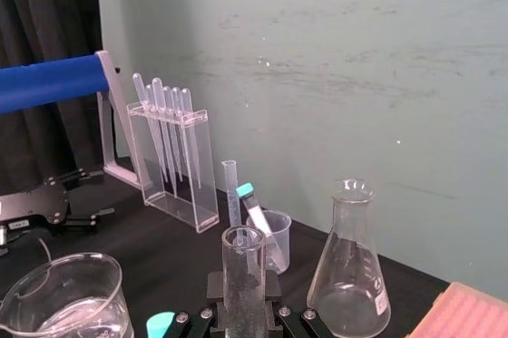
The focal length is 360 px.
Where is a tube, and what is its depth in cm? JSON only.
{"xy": [239, 305], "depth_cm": 14.6}
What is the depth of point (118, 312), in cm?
29.2
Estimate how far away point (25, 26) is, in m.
0.97
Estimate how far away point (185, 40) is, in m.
1.06
